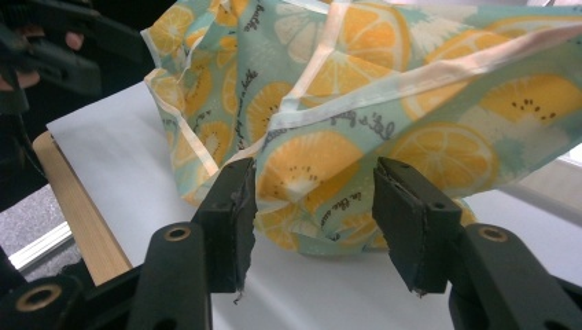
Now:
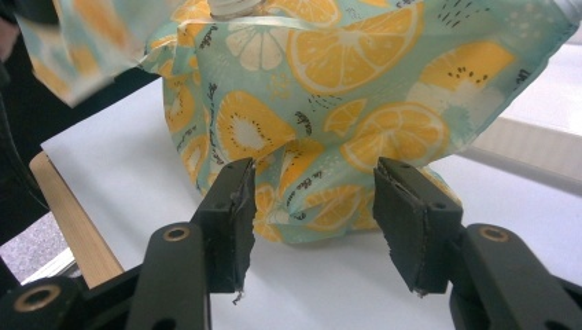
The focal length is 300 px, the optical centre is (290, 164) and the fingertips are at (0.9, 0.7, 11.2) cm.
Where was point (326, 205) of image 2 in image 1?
[358, 227]
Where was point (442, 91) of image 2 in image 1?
[501, 120]
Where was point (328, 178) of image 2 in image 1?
[368, 201]
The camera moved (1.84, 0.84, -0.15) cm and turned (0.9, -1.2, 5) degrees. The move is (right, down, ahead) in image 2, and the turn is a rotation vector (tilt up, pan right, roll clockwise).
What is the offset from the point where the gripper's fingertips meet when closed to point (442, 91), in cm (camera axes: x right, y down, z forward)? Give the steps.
Same point in image 1: (501, 120)
Lens distortion: small
Without the rotation = (501, 120) rotated by (-0.9, 1.2, -5) degrees = (505, 105)
Parallax in x = 505 - 442 = 63 px
Pixels from centre = 505 - 290 = 215 px
Depth = (focal length * move right - pixels from centre * move ahead) / parallax = (300 * 1.84 - 215 * (-0.15)) / 63 = (552 - (-32.25)) / 63 = 584.25 / 63 = 9.3 cm
Right of the camera = (x - centre x) * depth / focal length = (442 - 290) * 9.3 / 300 = 4.7 cm
Down from the camera = (y - centre y) * depth / focal length = (91 - 164) * 9.3 / 300 = -2.3 cm
From the fingertips = (right, down, depth) - fingertips = (4.7, -2.3, 9.3) - (0.9, 0.7, 11.2) = (3.8, -3.0, -1.9) cm
Between the fingers? no
